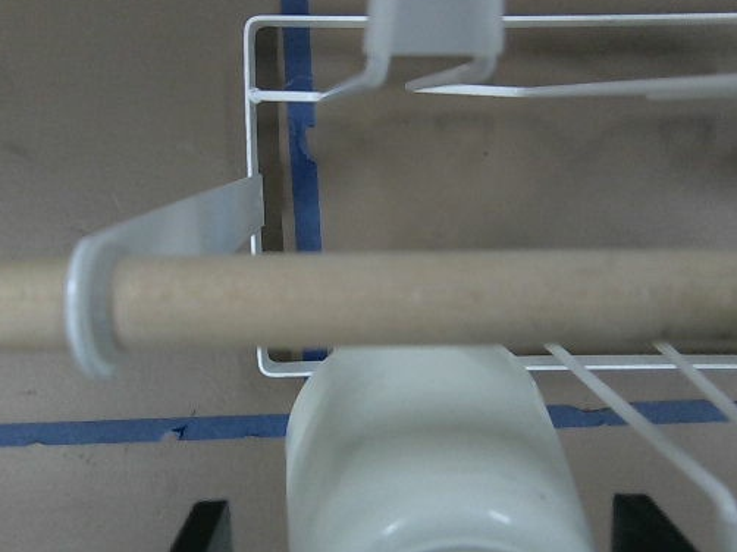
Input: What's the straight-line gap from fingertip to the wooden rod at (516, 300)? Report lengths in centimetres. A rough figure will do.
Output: 9 cm
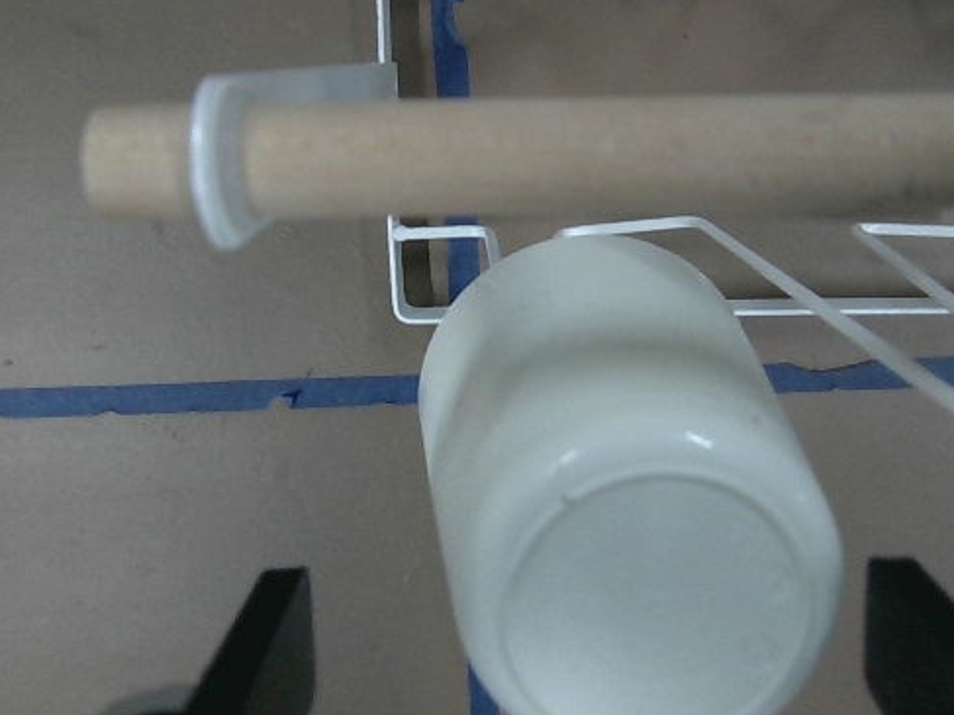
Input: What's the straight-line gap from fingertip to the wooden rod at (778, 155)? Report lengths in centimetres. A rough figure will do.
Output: 9 cm
